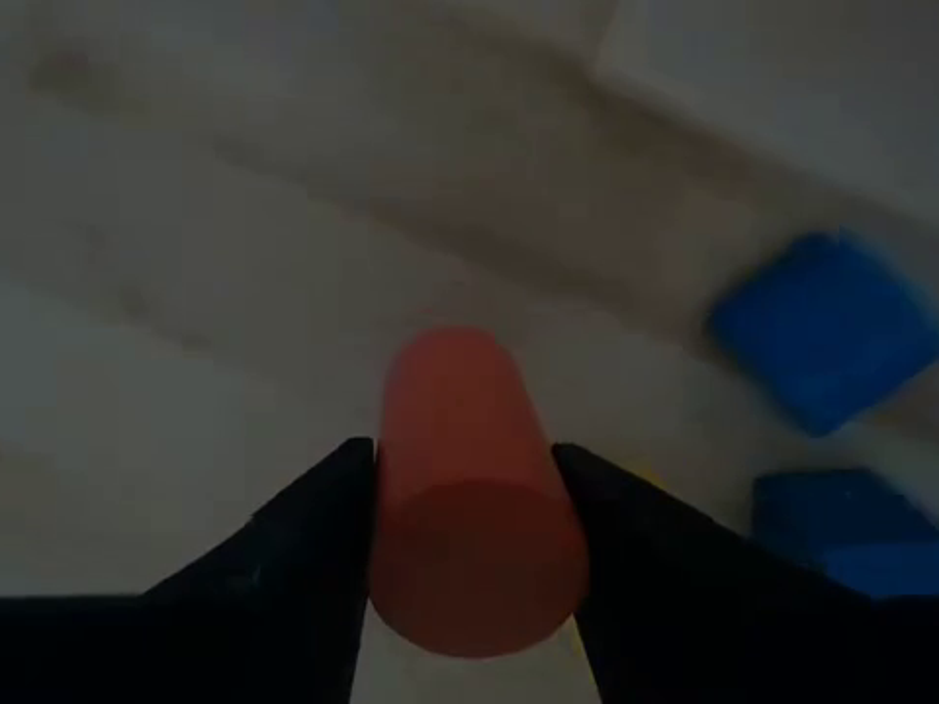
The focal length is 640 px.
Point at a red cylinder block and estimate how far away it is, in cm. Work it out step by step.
Location: (464, 495)
Edges: (378, 492), (568, 492)
Apparent span = 568 - 378 = 190 px
Real span: about 2.6 cm
Distance from the camera = focal length * real span / apparent span = 640 * 2.6 / 190 = 8.8 cm
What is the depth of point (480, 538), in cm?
8.7
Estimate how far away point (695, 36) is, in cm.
13.4
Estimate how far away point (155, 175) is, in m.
0.148
